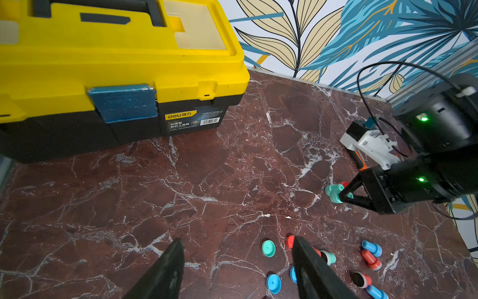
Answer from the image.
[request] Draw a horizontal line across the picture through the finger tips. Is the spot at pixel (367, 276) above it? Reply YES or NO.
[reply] NO
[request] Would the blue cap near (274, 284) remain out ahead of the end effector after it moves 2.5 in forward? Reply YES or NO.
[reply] YES
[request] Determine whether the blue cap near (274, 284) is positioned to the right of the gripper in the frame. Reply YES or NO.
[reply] YES
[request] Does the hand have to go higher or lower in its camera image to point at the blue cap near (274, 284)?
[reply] down
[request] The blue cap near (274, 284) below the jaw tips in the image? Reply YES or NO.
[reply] YES
